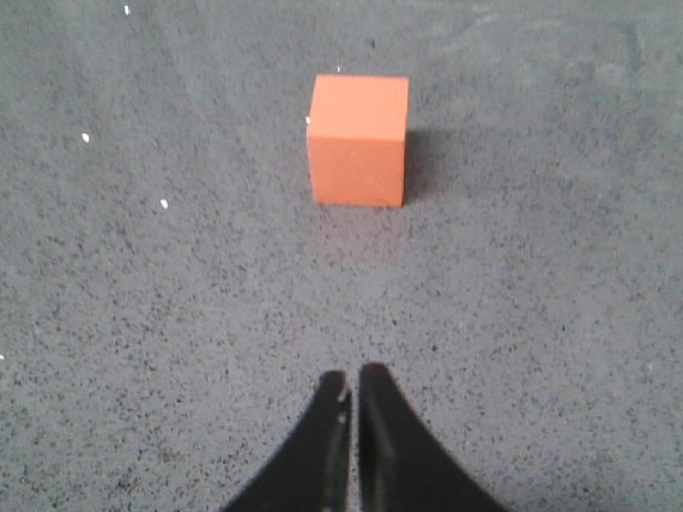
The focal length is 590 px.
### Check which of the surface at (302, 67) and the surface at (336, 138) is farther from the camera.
The surface at (302, 67)

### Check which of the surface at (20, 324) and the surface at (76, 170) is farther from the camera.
The surface at (76, 170)

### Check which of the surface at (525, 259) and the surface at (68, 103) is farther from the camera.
The surface at (68, 103)

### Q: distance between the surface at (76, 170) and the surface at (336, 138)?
19.9 cm

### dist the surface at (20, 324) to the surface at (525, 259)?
29.9 cm

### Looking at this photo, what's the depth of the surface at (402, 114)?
35.6 cm

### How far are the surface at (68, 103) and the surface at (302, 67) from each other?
18.7 cm

